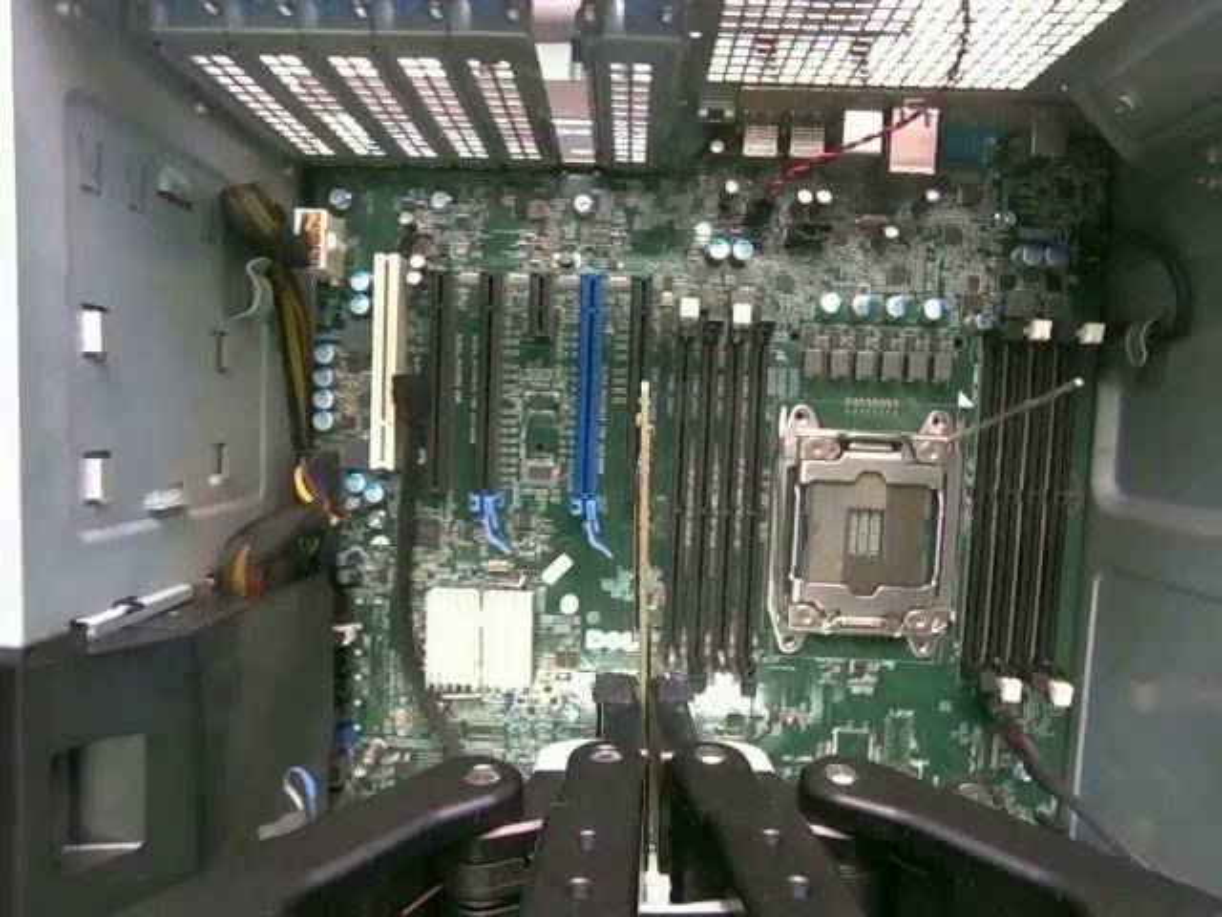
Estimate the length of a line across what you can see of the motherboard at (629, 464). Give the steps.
True span ≈ 30.7 cm
Edge pixels: (345, 456), (1085, 477)
Span in pixels = √((1085 − 345)² + (477 − 456)²) = 740 px
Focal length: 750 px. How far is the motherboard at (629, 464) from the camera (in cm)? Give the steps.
Depth = focal length × true span ÷ span in pixels = 750 × 30.7 ÷ 740 = 31.1 cm
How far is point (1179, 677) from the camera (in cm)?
26.1
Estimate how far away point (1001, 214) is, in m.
0.301
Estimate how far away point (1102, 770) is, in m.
0.298
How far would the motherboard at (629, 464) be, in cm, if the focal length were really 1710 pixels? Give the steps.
Depth = focal length × true span ÷ span in pixels = 1710 × 30.7 ÷ 740 = 70.9 cm
